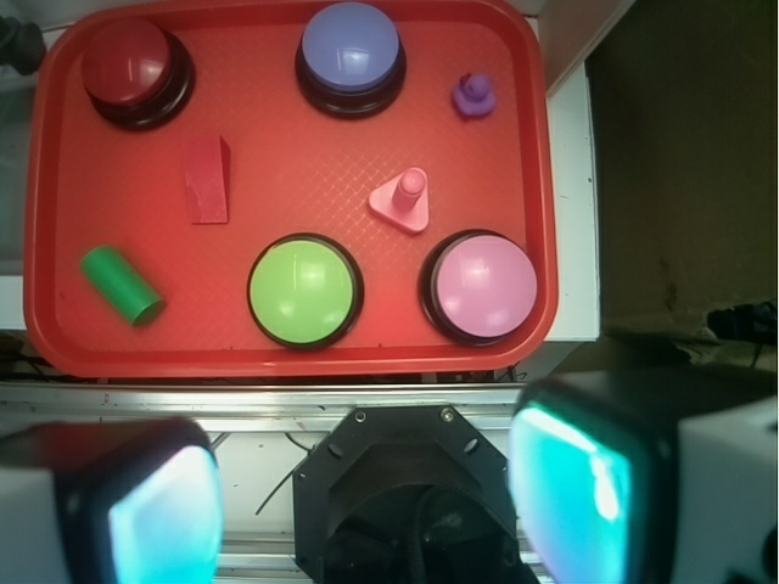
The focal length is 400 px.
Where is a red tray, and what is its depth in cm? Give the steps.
Pixel: (537, 184)
Edge pixels: (28, 189), (551, 189)
Span in the image = 551 - 28 = 523 px
Real span ≈ 39.4 cm
Distance = focal length × real span / span in the image = 400 × 39.4 / 523 = 30.1 cm
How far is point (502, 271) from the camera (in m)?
0.272
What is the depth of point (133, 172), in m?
0.297
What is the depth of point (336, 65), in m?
0.274
